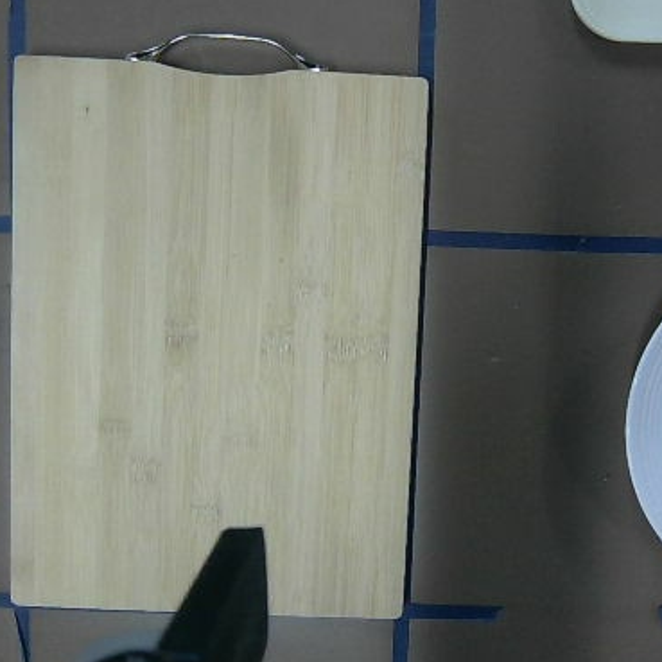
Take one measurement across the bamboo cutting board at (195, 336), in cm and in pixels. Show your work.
Real size ≈ 24.6 cm
Edge pixels: (14, 330), (415, 344)
Size in pixels = √((415 − 14)² + (344 − 330)²) = 401 px
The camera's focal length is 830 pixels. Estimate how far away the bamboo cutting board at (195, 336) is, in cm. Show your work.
Depth = focal length × real size / size in pixels = 830 × 24.6 / 401 = 50.9 cm
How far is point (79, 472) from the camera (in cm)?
51.7
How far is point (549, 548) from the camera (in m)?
0.540
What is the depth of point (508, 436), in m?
0.531
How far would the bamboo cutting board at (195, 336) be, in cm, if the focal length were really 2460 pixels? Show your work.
Depth = focal length × real size / size in pixels = 2460 × 24.6 / 401 = 150.9 cm
